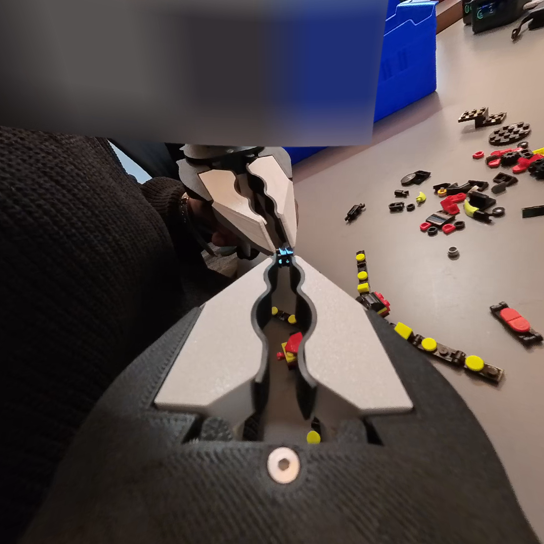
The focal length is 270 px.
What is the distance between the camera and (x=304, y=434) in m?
0.167

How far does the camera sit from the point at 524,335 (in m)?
0.137

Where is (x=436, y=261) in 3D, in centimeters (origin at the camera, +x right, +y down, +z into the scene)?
(13.0, -0.8, 20.4)

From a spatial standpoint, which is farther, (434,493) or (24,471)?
(24,471)

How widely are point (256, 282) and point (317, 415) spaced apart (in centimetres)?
5.4

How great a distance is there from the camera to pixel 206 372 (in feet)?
0.236

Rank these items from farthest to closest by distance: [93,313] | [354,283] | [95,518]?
[354,283]
[93,313]
[95,518]

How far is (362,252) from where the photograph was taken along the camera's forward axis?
9.78 inches

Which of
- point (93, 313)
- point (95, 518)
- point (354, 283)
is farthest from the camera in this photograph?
point (354, 283)

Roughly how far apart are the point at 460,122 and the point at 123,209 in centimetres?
38.1

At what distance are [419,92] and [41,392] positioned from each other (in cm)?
55.7

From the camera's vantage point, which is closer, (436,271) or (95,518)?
(95,518)

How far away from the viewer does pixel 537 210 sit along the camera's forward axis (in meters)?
0.183

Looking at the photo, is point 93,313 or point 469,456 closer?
point 469,456

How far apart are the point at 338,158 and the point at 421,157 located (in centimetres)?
14.7

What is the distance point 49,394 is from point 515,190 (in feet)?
1.113

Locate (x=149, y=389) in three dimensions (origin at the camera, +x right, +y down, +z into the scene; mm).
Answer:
(-31, 30, 68)

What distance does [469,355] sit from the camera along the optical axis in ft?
0.485

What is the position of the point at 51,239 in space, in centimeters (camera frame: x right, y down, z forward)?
(-11.5, -1.6, 14.7)

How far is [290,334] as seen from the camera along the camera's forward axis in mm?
226

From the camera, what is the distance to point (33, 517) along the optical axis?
11.3 centimetres

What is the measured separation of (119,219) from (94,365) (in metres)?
0.098

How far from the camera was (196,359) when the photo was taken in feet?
0.249
